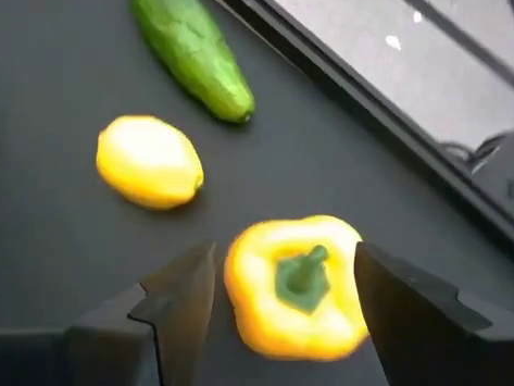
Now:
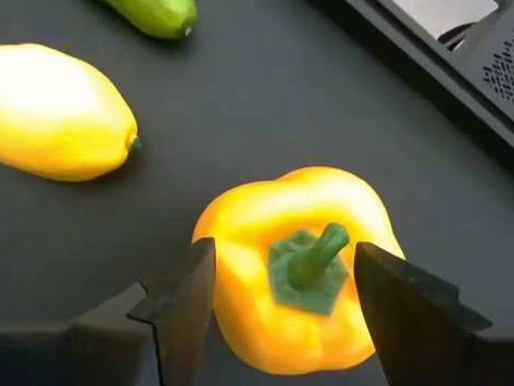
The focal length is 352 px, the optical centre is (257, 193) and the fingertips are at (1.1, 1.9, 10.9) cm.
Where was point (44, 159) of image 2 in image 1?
[143, 190]
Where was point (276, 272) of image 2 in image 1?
[280, 281]
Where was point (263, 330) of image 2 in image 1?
[269, 325]
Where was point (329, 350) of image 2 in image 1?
[315, 345]
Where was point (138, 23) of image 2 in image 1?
[215, 110]
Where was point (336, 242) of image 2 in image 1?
[319, 256]
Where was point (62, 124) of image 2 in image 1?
[157, 168]
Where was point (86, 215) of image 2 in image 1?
[159, 236]
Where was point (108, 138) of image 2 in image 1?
[183, 181]
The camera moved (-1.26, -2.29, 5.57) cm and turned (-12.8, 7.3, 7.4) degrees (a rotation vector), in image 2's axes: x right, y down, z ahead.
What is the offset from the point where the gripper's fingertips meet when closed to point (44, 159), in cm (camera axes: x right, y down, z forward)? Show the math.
Same point in image 1: (143, 190)
Lens distortion: small
Without the rotation = (143, 190) rotated by (12.8, -7.3, -7.4) degrees = (83, 127)
Parallax in x = 83 - 44 = 39 px
Pixels from centre = 83 - 257 = -174 px
Depth = (focal length * move right - pixels from centre * move ahead) / parallax = (352 * (-1.26) - (-174) * 5.57) / 39 = (-443.52 - (-969.18)) / 39 = 525.66 / 39 = 13.5 cm
Right of the camera = (x - centre x) * depth / focal length = (44 - 257) * 13.5 / 352 = -8.2 cm
Down from the camera = (y - centre y) * depth / focal length = (159 - 193) * 13.5 / 352 = -1.3 cm
Offset = (right, down, depth) - fingertips = (-8.2, -1.3, 13.5) - (1.1, 1.9, 10.9) = (-9.3, -3.2, 2.6) cm
Would closing now pinch that exact spot? no
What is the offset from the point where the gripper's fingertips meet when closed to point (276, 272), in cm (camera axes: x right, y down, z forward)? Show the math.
Same point in image 1: (280, 281)
Lens distortion: small
Without the rotation = (280, 281) rotated by (12.8, -7.3, -7.4) degrees = (241, 200)
Parallax in y = 200 - 272 = -72 px
Pixels from centre = 200 - 193 = 7 px
Depth = (focal length * move down - pixels from centre * move ahead) / parallax = (352 * (-2.29) - 7 * 5.57) / (-72) = (-806.08 - 38.99) / (-72) = -845.07 / (-72) = 11.7 cm
Right of the camera = (x - centre x) * depth / focal length = (276 - 257) * 11.7 / 352 = 0.6 cm
Down from the camera = (y - centre y) * depth / focal length = (272 - 193) * 11.7 / 352 = 2.6 cm
Offset = (right, down, depth) - fingertips = (0.6, 2.6, 11.7) - (1.1, 1.9, 10.9) = (-0.5, 0.7, 0.8) cm
Would closing now pinch that exact spot? yes
